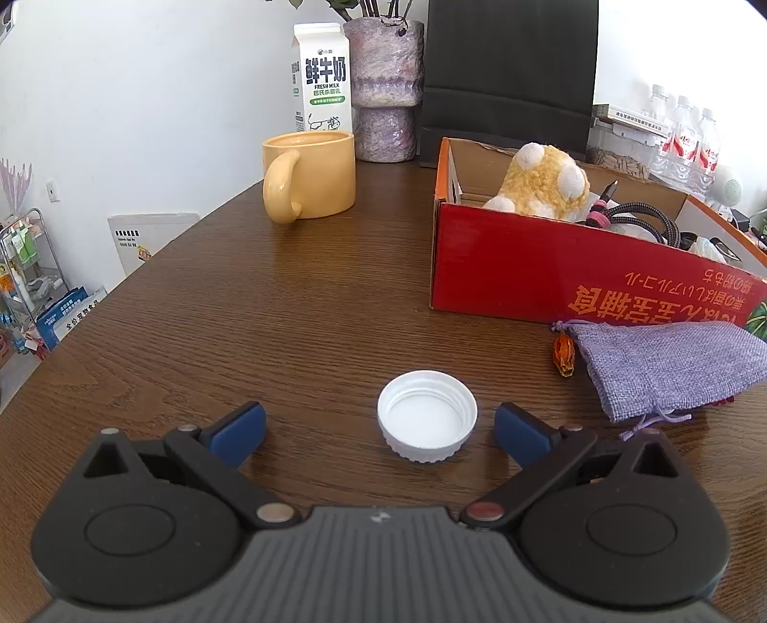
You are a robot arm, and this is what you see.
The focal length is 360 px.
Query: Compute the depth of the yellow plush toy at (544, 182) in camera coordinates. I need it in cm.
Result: 20.1 cm.
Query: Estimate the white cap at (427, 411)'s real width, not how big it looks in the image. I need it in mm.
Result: 41 mm.
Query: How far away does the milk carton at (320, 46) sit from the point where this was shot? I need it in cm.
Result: 38.6 cm.
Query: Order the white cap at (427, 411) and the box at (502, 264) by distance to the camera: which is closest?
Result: The white cap.
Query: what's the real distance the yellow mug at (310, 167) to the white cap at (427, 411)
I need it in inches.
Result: 10.2 in.
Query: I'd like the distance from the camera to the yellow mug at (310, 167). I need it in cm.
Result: 30.9 cm.
